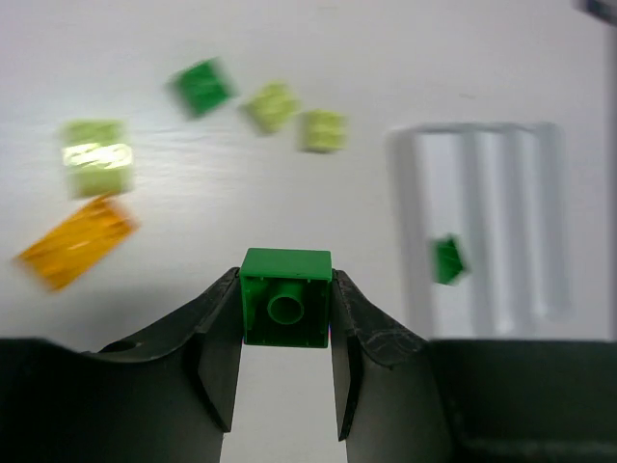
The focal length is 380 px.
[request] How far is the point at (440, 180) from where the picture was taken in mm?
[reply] 421 mm
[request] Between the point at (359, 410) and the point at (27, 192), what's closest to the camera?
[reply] the point at (359, 410)
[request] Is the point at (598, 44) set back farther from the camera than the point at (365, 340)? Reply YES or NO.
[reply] YES
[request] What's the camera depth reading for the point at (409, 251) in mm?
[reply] 401 mm
